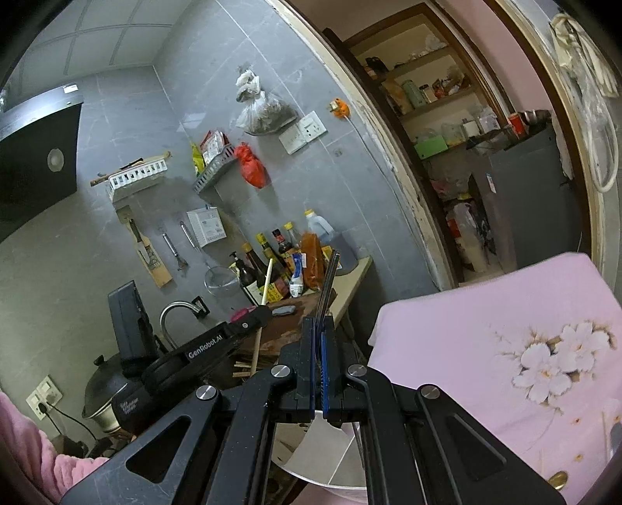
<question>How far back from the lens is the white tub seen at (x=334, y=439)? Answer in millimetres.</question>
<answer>212 millimetres</answer>
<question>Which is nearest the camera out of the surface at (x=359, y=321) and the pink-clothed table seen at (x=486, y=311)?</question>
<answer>The pink-clothed table seen at (x=486, y=311)</answer>
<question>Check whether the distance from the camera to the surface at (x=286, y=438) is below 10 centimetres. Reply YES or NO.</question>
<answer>NO</answer>
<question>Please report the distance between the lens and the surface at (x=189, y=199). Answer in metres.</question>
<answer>0.940 metres</answer>
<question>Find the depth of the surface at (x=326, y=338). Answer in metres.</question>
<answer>0.105 metres</answer>
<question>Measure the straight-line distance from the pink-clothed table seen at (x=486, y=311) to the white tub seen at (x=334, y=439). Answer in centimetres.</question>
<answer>32.5 centimetres</answer>
